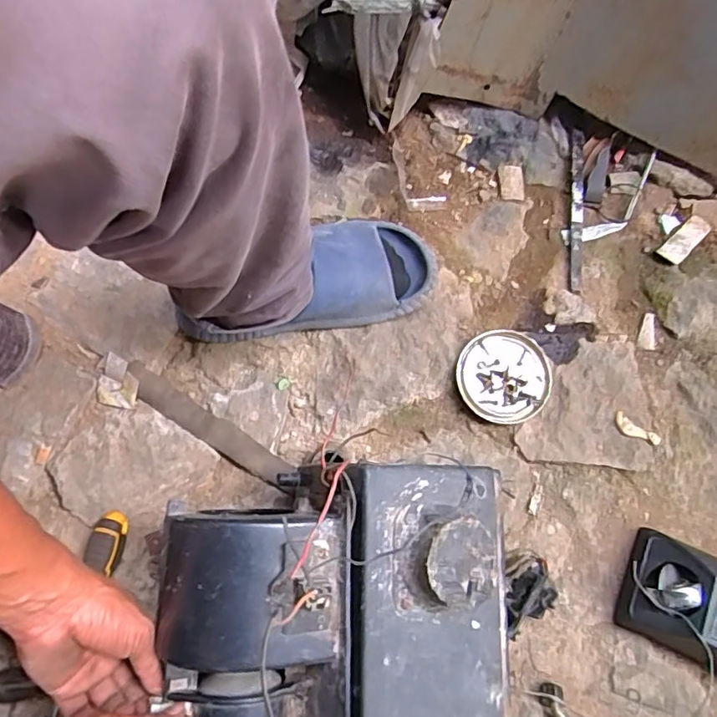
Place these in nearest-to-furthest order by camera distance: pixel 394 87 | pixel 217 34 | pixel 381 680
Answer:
pixel 217 34, pixel 381 680, pixel 394 87

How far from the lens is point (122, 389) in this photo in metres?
0.618

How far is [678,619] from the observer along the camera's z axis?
526mm

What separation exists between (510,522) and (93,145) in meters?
0.544

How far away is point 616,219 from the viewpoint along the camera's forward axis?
2.249ft

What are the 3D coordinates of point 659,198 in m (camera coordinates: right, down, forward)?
(0.376, -0.200, 0.698)

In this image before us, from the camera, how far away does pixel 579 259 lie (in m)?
0.673

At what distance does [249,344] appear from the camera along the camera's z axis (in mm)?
625

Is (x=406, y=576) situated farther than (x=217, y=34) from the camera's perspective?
Yes

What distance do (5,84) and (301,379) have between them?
0.491 meters

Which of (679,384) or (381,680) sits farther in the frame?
(679,384)

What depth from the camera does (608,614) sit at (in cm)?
57.5

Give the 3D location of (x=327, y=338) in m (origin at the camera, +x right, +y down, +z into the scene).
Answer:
(-0.035, -0.023, 0.631)

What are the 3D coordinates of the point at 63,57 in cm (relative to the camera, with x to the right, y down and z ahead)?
(-7.7, -7.9, 14.7)

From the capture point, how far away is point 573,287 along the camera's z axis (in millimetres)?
665

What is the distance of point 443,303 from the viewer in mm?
655

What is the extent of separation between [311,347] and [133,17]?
1.605 feet

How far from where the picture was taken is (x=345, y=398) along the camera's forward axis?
61.1cm

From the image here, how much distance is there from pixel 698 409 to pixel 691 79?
0.364m

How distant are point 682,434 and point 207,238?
0.563 metres

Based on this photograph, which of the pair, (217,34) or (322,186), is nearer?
(217,34)

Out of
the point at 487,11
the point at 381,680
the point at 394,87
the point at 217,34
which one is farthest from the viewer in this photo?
the point at 394,87

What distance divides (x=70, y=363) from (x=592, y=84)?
679 millimetres
